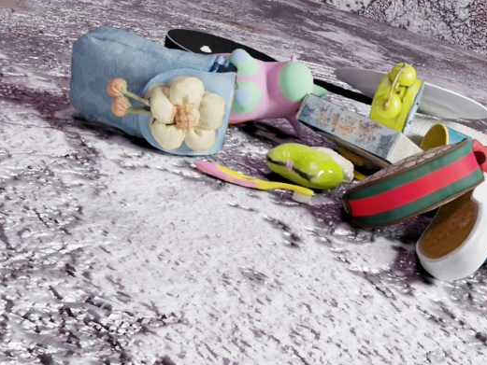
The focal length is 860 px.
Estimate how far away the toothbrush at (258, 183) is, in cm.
93.9
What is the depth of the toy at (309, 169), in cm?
101.9
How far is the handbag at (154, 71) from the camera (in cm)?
96.0
